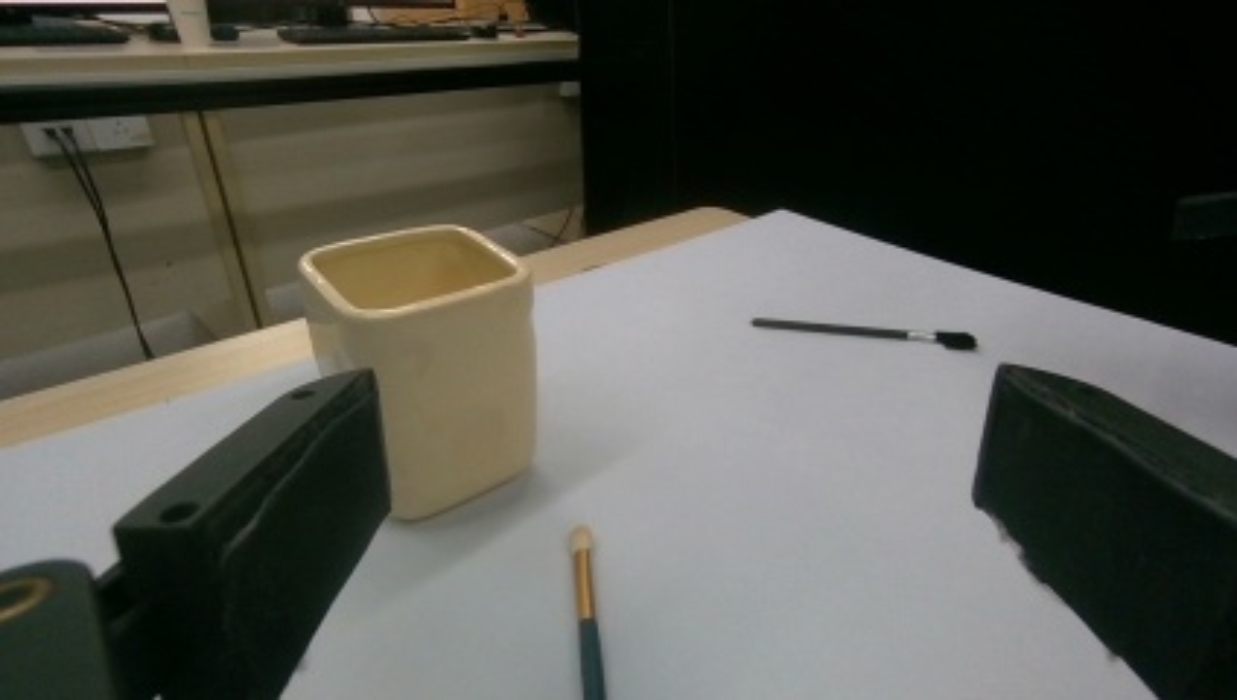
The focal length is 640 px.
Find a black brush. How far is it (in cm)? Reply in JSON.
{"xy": [961, 342], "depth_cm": 45.5}
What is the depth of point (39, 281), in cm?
109.6
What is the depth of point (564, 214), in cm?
209.2
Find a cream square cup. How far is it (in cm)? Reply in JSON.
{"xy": [462, 371], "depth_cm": 25.9}
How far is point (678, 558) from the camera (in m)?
0.278
